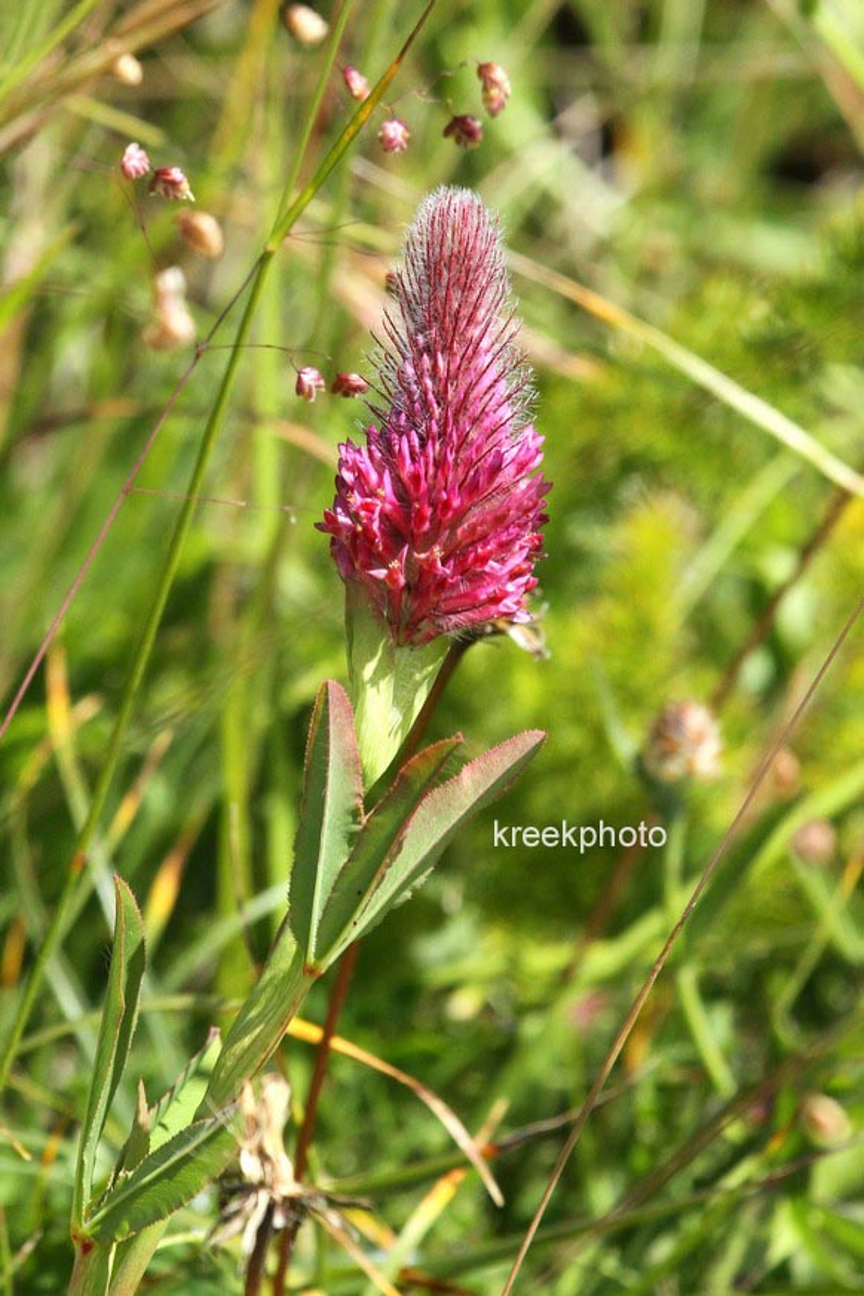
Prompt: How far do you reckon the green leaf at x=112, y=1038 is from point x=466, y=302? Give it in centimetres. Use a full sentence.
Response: The estimated distance from point x=466, y=302 to the green leaf at x=112, y=1038 is 8.9 cm.

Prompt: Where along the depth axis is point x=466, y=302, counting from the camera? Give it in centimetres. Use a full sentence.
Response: The depth of point x=466, y=302 is 24.1 cm.

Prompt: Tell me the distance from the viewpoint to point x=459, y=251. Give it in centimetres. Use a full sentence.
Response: In camera coordinates, point x=459, y=251 has a depth of 24.1 cm.

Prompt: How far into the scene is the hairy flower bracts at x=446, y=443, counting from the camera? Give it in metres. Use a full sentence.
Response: Looking through the camera, the hairy flower bracts at x=446, y=443 is about 0.240 m away.

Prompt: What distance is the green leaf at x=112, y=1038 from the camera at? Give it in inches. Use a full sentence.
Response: In camera coordinates, the green leaf at x=112, y=1038 has a depth of 9.5 in.

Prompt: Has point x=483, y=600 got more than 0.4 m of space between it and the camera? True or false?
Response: False.

